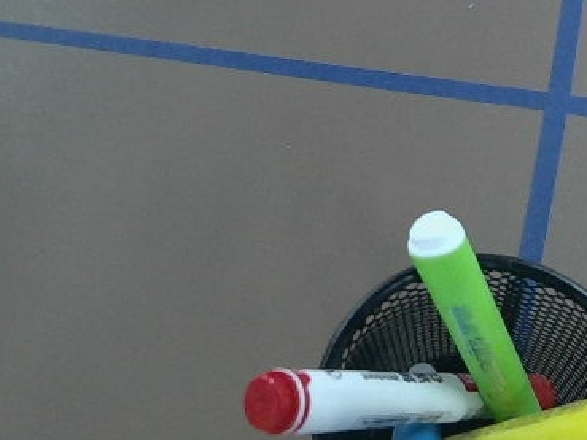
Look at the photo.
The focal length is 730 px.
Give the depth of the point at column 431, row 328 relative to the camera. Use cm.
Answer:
24.9
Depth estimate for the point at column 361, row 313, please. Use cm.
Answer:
21.5
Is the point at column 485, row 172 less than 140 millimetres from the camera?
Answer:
no
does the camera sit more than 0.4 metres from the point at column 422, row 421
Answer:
no
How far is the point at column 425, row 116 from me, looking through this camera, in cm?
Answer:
34.1
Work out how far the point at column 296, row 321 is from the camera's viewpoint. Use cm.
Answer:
31.1
